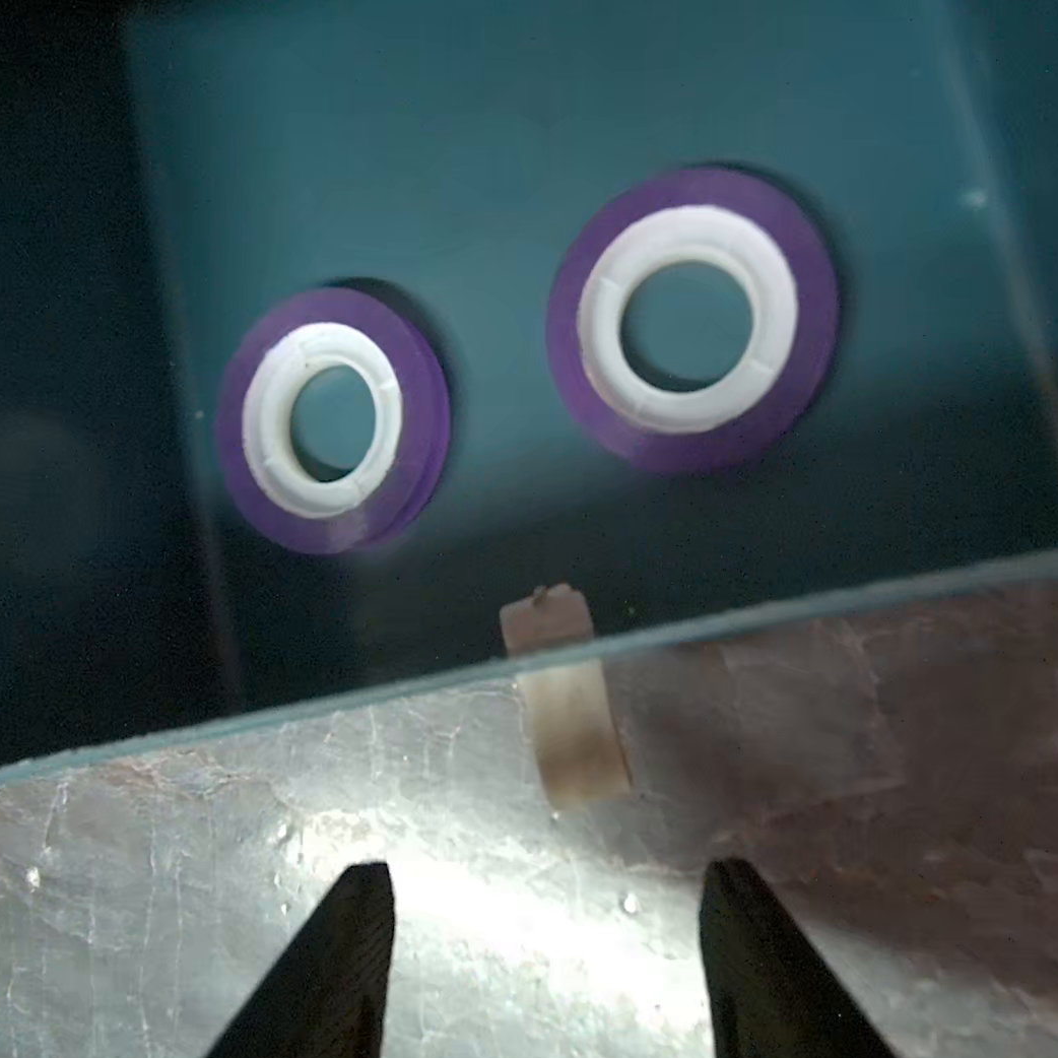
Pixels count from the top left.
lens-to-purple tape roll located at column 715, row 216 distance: 0.130 m
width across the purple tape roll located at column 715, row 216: 0.055 m
